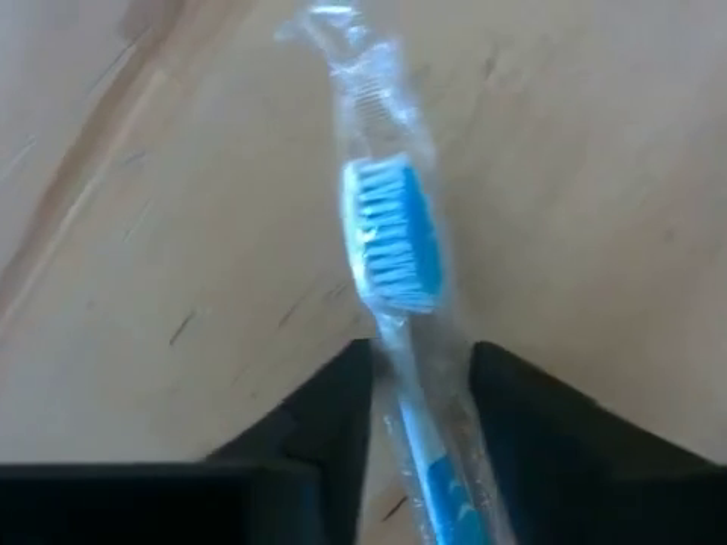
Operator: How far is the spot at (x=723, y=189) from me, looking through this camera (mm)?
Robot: 89 mm
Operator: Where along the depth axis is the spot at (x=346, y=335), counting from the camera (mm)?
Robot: 97 mm
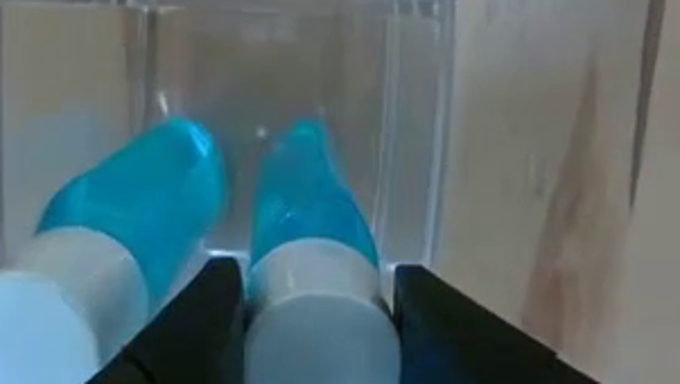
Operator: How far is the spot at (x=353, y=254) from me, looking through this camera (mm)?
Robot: 105 mm
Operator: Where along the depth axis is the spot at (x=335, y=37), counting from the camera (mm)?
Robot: 172 mm
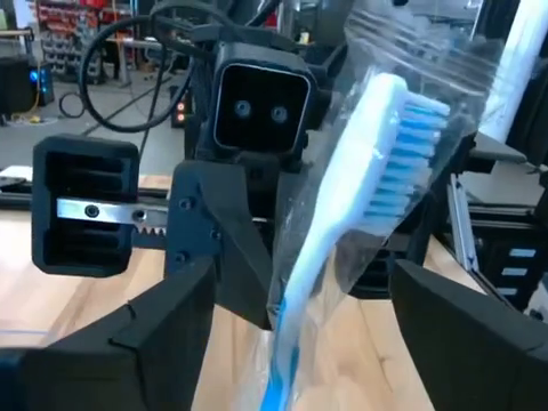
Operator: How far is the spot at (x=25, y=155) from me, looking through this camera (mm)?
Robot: 2938 mm
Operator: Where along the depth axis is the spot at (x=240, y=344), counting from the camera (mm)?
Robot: 362 mm
